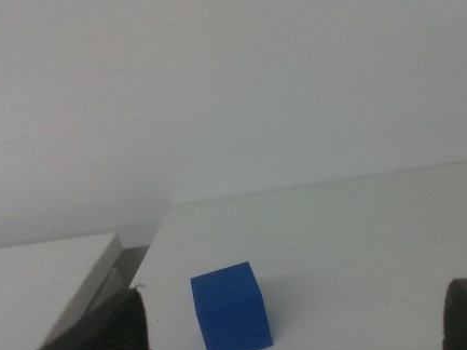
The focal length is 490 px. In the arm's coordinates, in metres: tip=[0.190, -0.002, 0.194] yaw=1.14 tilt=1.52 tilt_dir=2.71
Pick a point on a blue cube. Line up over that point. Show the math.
Blue cube: pixel (231, 311)
Where the gripper would land: below the image
Gap right in the image ≈ -0.062 m
Gap up in the image ≈ 0.194 m
Image right, in the arm's axes = (cos(yaw), sin(yaw)) = (cos(1.14), sin(1.14)) = (0.418, 0.909)
Image up, in the arm's axes = (-sin(yaw), cos(yaw)) = (-0.909, 0.418)
Move = gap right × image right + gap up × image up = -0.062 × (0.418, 0.909) + 0.194 × (-0.909, 0.418) = (-0.202, 0.025) m
Target = tip + move = (0.190, -0.002) + (-0.202, 0.025) = (-0.012, 0.023) m
Distance to move = √((-0.202)² + 0.025²) = 0.204 m
Lined up before moving (within 0.02 m)? 0.204 ≥ 0.02, so no
